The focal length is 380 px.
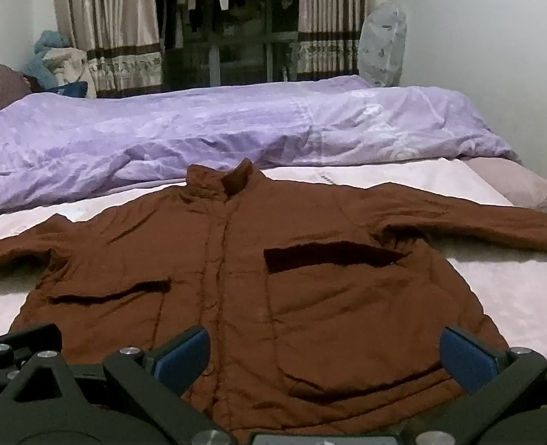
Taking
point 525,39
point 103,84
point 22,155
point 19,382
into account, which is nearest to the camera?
point 19,382

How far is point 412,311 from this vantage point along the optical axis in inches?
14.85

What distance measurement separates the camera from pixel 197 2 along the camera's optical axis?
9.730ft

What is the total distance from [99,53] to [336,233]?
255.3 centimetres

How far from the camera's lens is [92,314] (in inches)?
16.51

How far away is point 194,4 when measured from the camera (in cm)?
294.8

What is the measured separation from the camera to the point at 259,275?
47.7 cm

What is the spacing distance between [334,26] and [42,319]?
279.6 cm

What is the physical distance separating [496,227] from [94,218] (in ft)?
2.278

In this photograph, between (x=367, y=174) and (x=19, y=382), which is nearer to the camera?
(x=19, y=382)

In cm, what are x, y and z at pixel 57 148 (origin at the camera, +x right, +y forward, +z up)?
(-64.6, 98.4, 22.0)

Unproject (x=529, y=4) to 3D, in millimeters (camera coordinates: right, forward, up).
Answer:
(1062, 1172, 975)

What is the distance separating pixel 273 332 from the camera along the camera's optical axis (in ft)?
1.271

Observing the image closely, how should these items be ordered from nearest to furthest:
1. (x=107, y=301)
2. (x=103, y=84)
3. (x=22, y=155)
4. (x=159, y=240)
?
(x=107, y=301)
(x=159, y=240)
(x=22, y=155)
(x=103, y=84)

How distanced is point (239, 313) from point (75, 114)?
167.1 centimetres

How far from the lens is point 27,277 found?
1.723 feet

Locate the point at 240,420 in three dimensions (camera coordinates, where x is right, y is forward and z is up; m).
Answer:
(-0.031, 0.285, -0.162)

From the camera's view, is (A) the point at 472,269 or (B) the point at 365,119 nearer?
(A) the point at 472,269

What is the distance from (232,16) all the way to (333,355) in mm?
3573

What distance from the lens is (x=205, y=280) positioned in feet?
1.555

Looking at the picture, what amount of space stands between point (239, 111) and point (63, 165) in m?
0.510

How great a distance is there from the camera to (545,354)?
0.324m
